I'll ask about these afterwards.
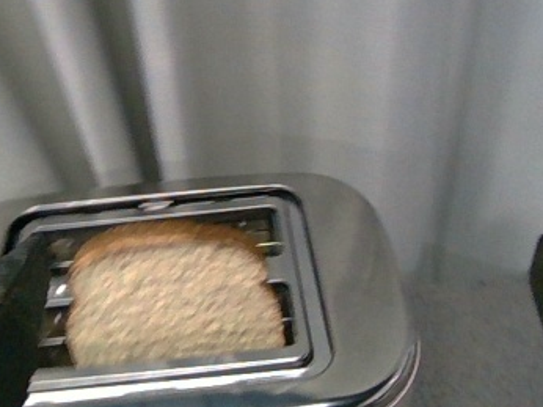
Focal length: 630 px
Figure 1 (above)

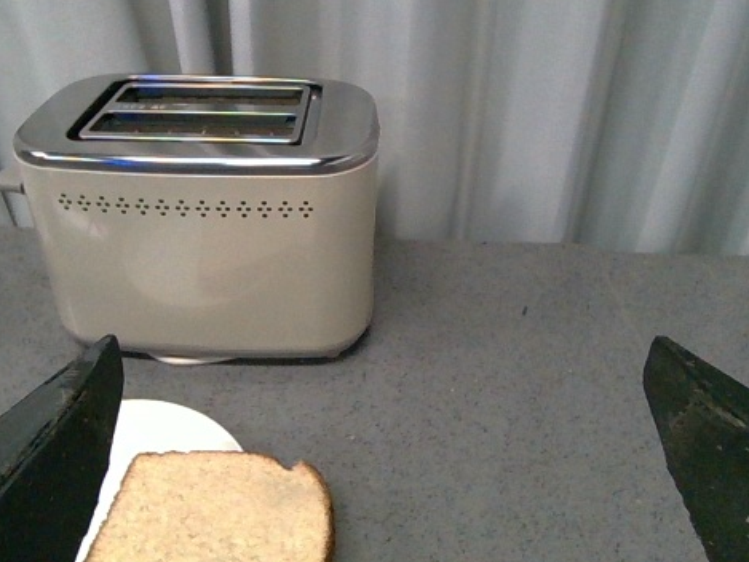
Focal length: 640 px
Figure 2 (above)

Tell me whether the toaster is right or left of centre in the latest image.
Left.
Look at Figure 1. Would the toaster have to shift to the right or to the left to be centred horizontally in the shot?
Left.
